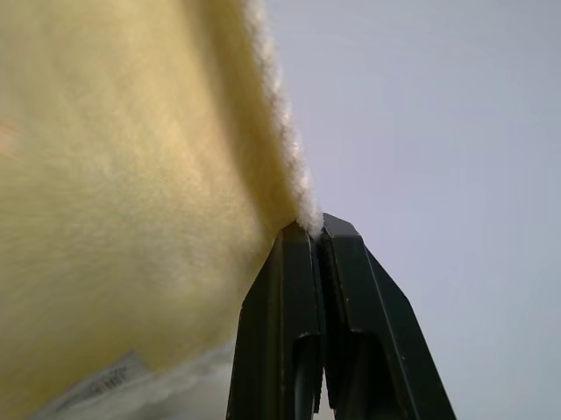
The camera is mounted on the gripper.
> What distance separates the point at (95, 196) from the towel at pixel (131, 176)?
10 millimetres
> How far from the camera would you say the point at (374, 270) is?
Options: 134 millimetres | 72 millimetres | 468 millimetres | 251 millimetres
72 millimetres
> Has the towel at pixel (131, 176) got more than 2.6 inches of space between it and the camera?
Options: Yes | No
Yes
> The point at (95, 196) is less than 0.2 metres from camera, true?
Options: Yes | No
Yes
